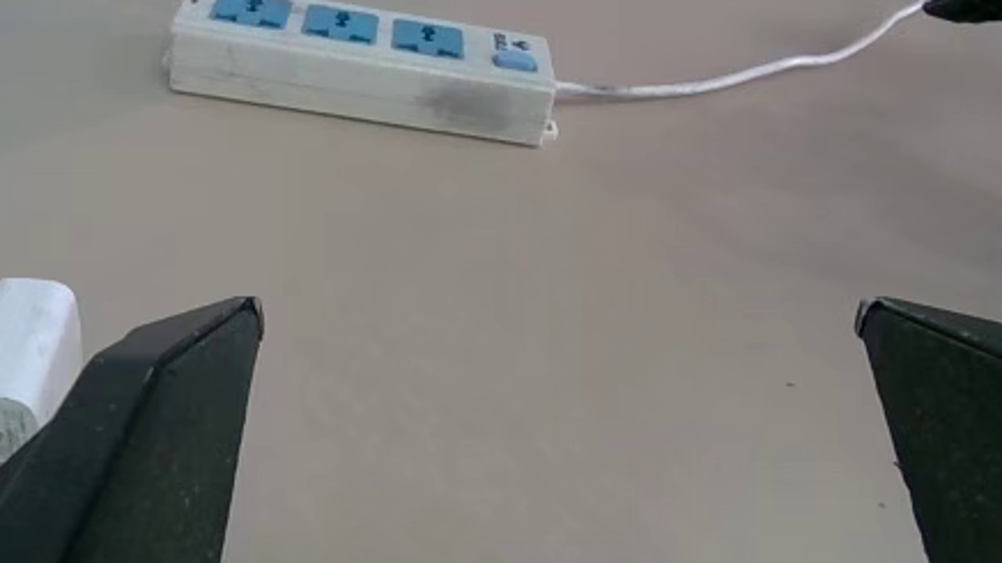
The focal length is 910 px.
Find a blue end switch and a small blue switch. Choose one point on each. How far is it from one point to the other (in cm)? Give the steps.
Blue end switch: pixel (428, 40), depth ≈ 41.5 cm
Small blue switch: pixel (244, 8), depth ≈ 40.1 cm
Gap in the image plane ≈ 8.2 cm
Depth gap = 41.5 - 40.1 = 1.4 cm
Total distance = √(gap in the image plane² + depth gap²) = √(8.2² + 1.4²) = 8.3 cm
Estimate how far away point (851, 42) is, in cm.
58.6
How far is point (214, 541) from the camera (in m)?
0.08
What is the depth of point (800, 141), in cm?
46.0
